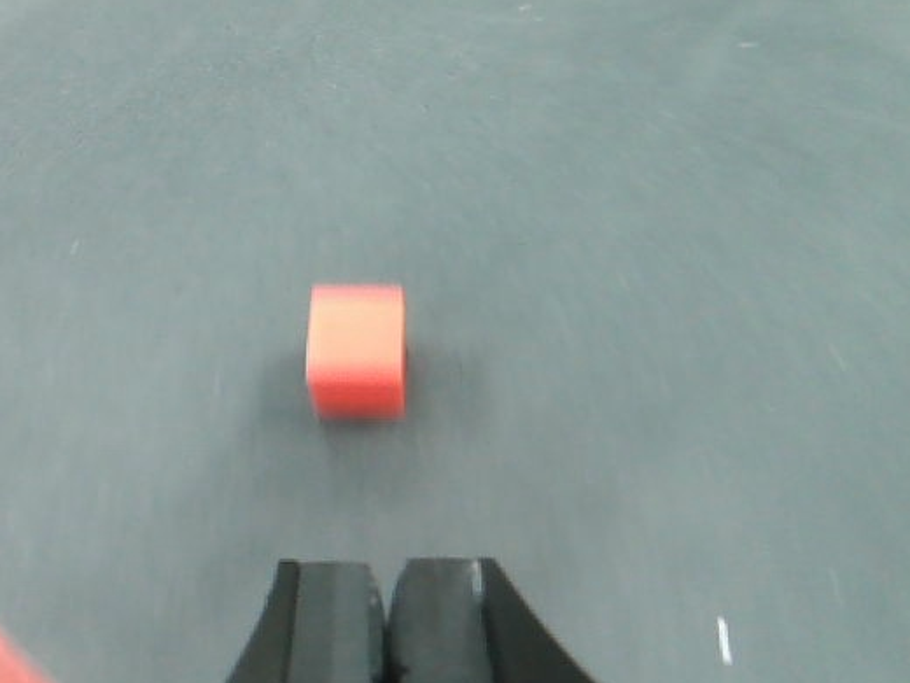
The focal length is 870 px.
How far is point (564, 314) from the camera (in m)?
0.353
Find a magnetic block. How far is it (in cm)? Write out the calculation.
Pixel: (356, 321)
Endpoints: (307, 352), (405, 352)
Span in pixels = 405 - 307 = 98 px
Actual span ≈ 3.5 cm
Distance from the camera = focal length * actual span / span in pixels = 870 * 3.5 / 98 = 31.1 cm
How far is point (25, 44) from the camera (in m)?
0.445
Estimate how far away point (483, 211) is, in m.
0.381
